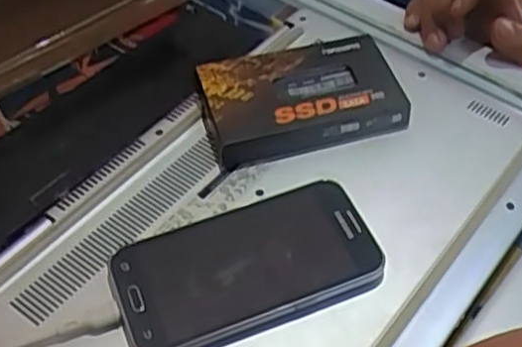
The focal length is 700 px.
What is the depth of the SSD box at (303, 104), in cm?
42.0
